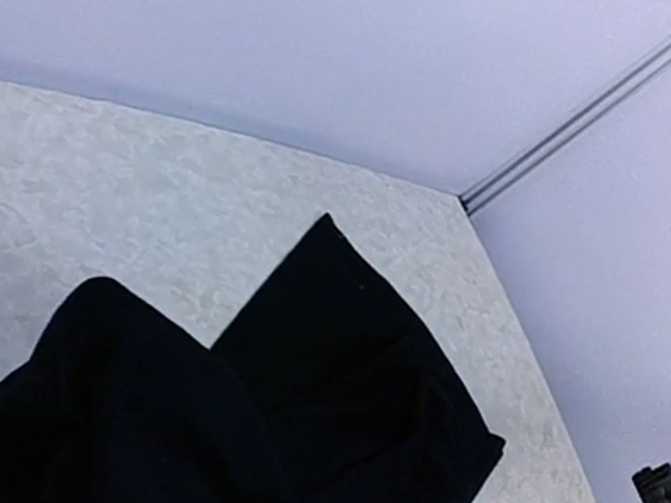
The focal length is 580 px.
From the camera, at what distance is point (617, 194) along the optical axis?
86.3 cm

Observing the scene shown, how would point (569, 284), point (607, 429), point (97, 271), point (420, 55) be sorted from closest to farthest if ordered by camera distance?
point (97, 271), point (420, 55), point (607, 429), point (569, 284)

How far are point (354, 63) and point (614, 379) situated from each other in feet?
1.951

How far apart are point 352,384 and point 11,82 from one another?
0.422m

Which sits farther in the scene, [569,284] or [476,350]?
[569,284]

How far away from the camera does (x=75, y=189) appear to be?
0.452 m

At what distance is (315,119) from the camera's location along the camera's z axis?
2.302 feet

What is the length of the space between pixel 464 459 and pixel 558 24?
53.5 cm

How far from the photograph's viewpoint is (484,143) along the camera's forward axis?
89.0cm

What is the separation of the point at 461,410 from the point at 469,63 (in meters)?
0.414

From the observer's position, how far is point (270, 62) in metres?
0.593

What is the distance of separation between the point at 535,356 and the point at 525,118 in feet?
1.238

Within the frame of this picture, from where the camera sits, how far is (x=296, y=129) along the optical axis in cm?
70.3

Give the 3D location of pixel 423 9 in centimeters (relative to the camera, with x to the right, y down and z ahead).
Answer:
(9.6, -25.9, 59.9)

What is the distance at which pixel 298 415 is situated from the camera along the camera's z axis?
46.9 cm

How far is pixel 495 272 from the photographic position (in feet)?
3.016

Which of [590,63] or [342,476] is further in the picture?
[590,63]

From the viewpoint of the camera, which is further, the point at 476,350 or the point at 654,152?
the point at 654,152

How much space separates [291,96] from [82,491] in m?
0.509

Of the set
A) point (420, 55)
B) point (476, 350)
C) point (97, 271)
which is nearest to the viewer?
point (97, 271)

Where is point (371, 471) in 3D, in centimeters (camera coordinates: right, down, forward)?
(3.1, 18.3, 47.5)

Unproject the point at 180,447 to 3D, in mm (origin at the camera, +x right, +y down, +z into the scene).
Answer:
(-76, 97, 277)

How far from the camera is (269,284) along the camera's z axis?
1.791ft
